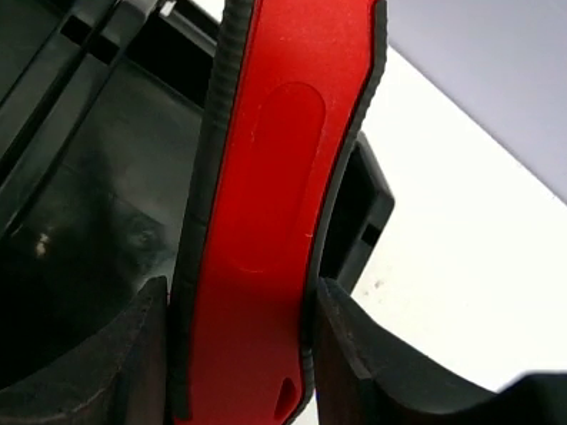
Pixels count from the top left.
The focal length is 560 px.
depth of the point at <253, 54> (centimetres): 10.5
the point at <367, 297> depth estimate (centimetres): 30.5
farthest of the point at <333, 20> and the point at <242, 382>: point at <242, 382>
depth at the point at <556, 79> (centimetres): 28.3
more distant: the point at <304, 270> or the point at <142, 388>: point at <304, 270>
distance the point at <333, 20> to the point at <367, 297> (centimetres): 22.0
